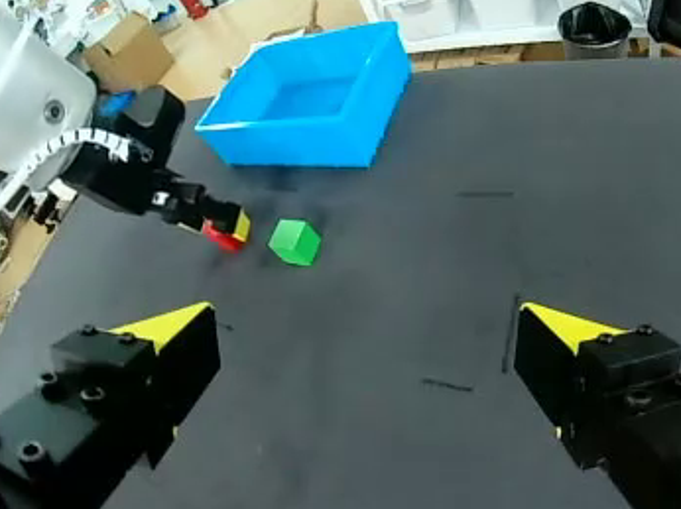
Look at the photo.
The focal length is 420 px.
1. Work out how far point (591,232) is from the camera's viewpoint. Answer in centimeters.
Maybe 26.7 centimeters.
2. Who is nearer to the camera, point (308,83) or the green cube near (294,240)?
It looks like the green cube near (294,240) is nearer.
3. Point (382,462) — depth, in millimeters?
I'd say 259 millimeters.
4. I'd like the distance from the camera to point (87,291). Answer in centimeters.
Point (87,291) sits about 52.2 centimeters away.
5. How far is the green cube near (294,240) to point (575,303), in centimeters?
I'd say 23.1 centimeters.
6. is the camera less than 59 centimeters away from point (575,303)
Yes.
